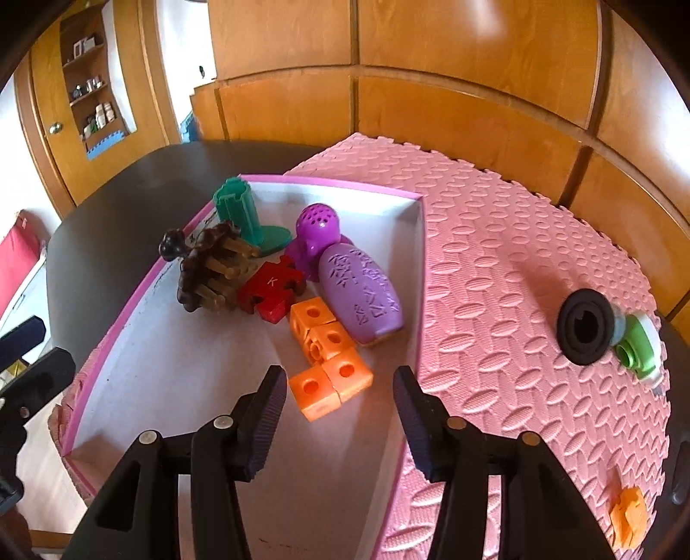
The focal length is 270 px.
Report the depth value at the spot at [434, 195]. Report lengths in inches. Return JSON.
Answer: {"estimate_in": 10.6}
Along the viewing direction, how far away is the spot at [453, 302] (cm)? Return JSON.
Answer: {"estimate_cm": 18.4}
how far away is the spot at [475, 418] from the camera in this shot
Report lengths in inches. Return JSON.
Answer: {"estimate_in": 5.3}
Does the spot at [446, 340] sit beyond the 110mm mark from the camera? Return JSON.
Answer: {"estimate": true}
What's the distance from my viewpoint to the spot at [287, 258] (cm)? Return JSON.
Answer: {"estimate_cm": 18.2}
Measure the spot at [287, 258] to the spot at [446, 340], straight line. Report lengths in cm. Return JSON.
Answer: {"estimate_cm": 12.2}
